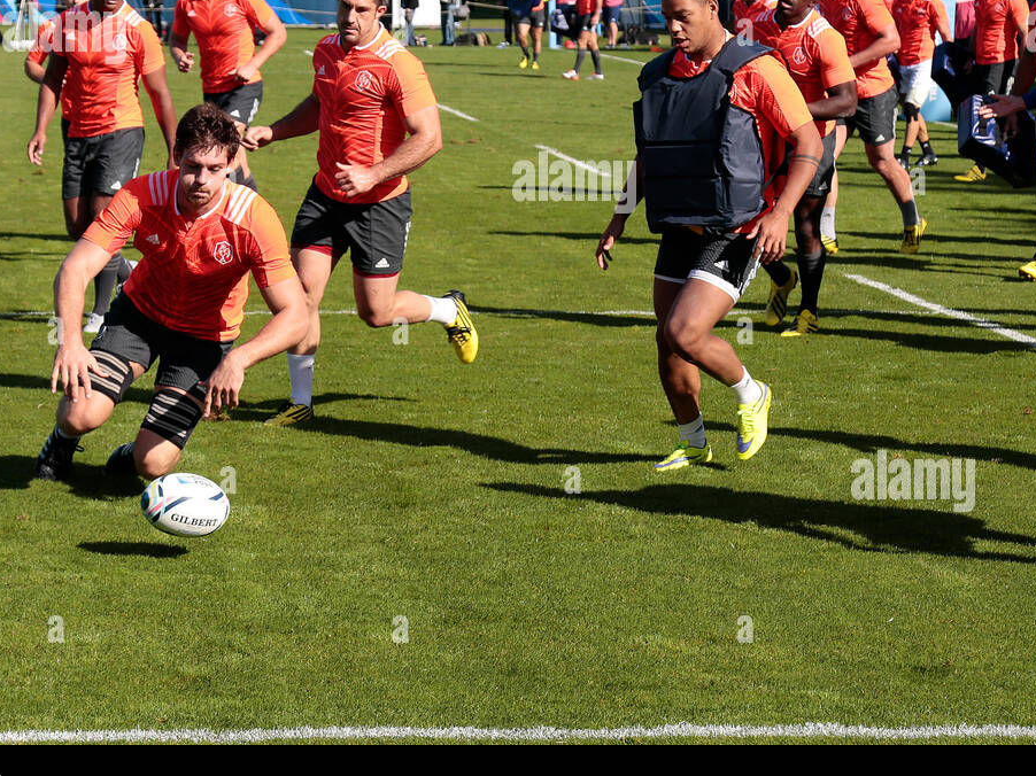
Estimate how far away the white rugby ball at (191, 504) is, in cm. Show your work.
Opposite edges: (140, 504), (230, 505)
True size ≈ 34.4 cm
Size in pixels = √((230 − 140)² + (505 − 504)²) = 90 px
Focal length ≈ 1650 px
Depth = focal length × true size / size in pixels = 1650 × 34.4 / 90 = 630.7 cm
